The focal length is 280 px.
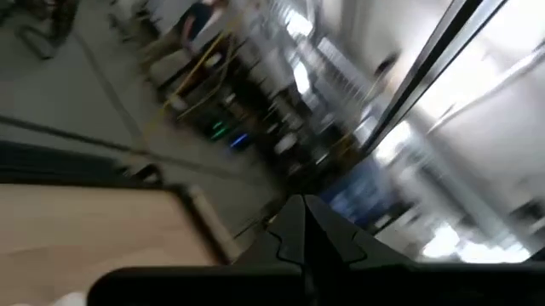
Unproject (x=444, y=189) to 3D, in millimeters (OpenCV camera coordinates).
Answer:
(2483, 498, 3995)

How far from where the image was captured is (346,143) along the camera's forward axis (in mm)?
4629

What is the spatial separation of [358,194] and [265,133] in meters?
3.310

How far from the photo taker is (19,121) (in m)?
1.695

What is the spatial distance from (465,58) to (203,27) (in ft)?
11.051

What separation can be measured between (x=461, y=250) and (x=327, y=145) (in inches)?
99.19

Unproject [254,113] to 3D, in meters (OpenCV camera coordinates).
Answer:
(-0.349, -0.718, 4.668)

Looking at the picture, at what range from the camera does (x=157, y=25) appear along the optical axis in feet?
13.000

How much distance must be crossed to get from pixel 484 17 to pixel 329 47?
2509 millimetres

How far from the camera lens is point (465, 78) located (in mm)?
2774

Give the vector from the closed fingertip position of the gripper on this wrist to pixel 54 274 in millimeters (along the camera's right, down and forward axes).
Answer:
(-321, 148, 274)

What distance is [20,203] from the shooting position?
40.9 cm

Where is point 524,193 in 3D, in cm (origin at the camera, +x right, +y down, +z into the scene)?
(304.3, 45.7, 331.8)

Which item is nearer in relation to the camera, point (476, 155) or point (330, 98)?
point (476, 155)

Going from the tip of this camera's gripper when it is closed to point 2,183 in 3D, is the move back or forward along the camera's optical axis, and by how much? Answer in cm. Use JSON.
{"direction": "forward", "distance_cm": 29.9}

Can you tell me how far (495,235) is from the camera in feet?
12.178

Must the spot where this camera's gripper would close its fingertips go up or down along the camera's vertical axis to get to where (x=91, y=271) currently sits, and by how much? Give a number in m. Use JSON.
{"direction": "down", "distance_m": 0.167}

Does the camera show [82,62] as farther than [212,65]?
No

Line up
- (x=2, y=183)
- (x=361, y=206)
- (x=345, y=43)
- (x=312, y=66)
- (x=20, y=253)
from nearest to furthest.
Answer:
(x=20, y=253) → (x=2, y=183) → (x=361, y=206) → (x=345, y=43) → (x=312, y=66)

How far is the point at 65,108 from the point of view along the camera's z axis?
2191 mm

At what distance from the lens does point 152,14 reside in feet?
12.928

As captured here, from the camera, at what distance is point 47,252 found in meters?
0.395

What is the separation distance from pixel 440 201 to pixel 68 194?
4.554 meters

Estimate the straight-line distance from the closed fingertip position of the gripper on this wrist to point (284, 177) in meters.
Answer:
4.762

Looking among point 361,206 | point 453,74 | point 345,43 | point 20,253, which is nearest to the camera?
point 20,253

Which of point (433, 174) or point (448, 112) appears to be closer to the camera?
point (448, 112)

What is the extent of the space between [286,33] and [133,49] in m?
2.344
